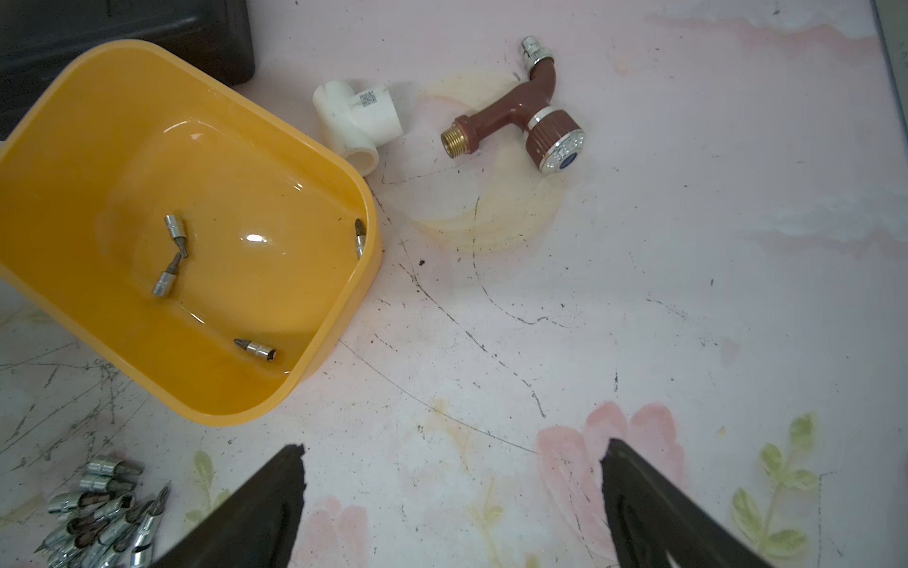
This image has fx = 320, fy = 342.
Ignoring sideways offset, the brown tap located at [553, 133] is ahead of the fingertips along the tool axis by 18 cm.
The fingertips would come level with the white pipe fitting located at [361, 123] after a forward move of 19 cm.
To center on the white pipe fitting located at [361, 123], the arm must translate left.
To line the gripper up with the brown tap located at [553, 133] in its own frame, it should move 7 cm right and 7 cm up.
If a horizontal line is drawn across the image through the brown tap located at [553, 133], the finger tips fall below it.
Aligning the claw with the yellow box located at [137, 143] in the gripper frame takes 26 cm left and 6 cm up.
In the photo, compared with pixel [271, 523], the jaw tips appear higher.
